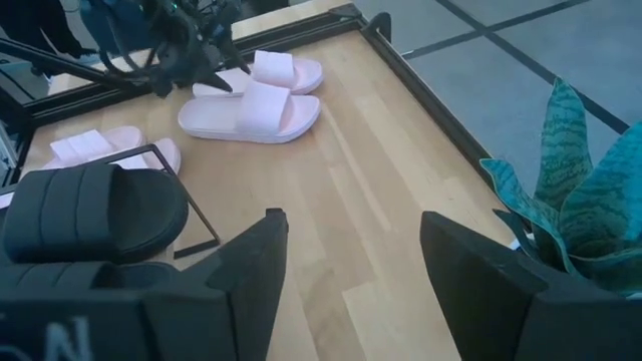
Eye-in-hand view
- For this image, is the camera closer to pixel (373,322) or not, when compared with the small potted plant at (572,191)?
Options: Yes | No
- No
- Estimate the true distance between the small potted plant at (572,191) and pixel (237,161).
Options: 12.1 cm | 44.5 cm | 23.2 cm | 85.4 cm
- 44.5 cm
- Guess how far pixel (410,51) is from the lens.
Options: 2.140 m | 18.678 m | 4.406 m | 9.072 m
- 2.140 m
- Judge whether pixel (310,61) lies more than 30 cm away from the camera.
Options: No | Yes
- Yes
